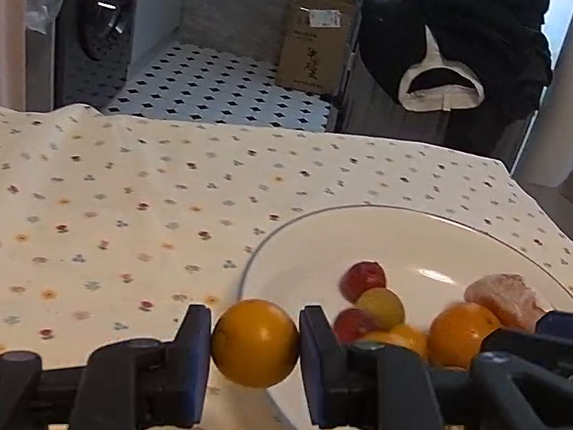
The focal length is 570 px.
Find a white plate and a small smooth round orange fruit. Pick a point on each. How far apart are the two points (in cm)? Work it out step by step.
White plate: pixel (432, 258), depth ≈ 34.2 cm
Small smooth round orange fruit: pixel (253, 337), depth ≈ 13.2 cm
Gap in the image plane ≈ 11.0 cm
Depth gap = 34.2 - 13.2 = 21.0 cm
Total distance = √(gap in the image plane² + depth gap²) = √(11.0² + 21.0²) = 23.7 cm
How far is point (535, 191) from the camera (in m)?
1.190
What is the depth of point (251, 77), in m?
2.576
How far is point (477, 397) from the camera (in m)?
0.089
